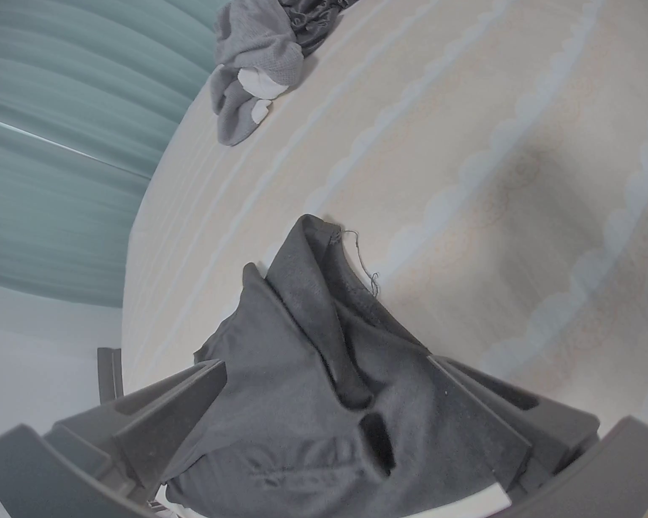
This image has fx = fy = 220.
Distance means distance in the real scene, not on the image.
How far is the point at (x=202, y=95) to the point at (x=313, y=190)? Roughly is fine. 0.91 meters
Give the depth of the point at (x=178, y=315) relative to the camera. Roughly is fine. 0.30 meters
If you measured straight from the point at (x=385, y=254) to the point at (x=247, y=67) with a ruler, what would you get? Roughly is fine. 0.31 meters
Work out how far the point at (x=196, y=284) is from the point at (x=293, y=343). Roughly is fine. 0.21 meters
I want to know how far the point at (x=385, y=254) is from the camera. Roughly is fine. 0.13 meters
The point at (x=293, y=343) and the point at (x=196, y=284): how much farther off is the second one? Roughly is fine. 0.14 meters
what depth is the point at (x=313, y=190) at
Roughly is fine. 0.17 meters
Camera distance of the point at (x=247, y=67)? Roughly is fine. 0.23 meters
